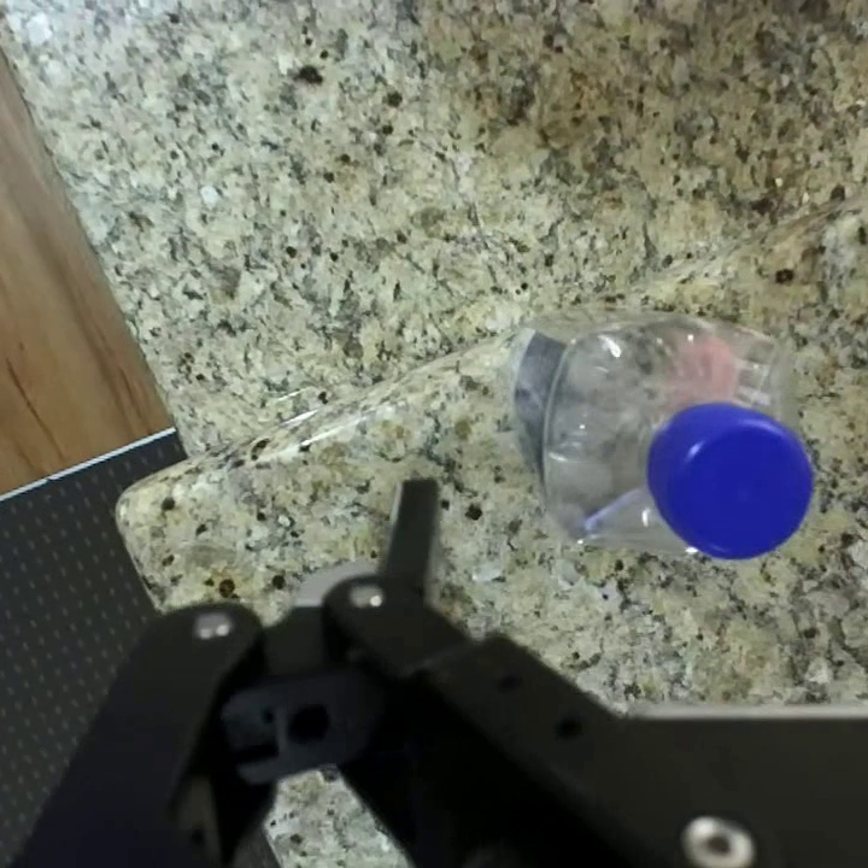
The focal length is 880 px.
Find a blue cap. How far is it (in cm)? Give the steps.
Pixel: (727, 468)
Endpoints: (652, 442), (803, 518)
Size in pixels = √((803 - 652)² + (518 - 442)²) = 169 px
Real size ≈ 3.3 cm
Distance from the camera = focal length × real size / size in pixels = 880 × 3.3 / 169 = 17.2 cm
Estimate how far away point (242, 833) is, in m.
0.107
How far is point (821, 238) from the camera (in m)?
0.349
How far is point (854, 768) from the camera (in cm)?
8.9
